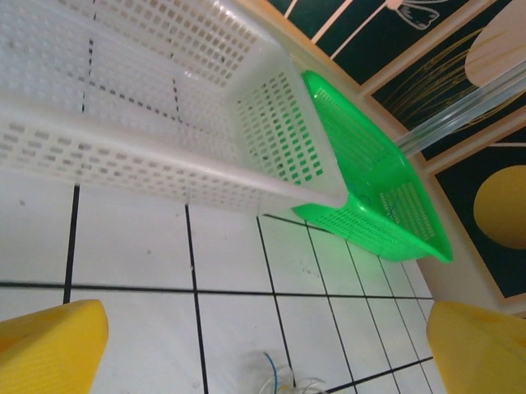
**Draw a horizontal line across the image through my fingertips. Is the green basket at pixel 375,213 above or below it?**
In the image, the green basket at pixel 375,213 is above the fingertips.

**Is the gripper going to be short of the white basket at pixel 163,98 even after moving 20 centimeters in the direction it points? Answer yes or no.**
Yes.

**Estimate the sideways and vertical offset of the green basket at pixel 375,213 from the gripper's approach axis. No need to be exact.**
Shift 13 centimeters right and 12 centimeters down.

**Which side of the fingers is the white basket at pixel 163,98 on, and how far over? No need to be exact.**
Left by 12 centimeters.

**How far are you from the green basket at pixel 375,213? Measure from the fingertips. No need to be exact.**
Around 33 centimeters.

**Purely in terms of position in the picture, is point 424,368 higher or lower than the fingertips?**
Point 424,368 is lower in the picture.

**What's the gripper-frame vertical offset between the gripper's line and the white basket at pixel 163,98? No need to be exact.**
Up by 1 centimeter.

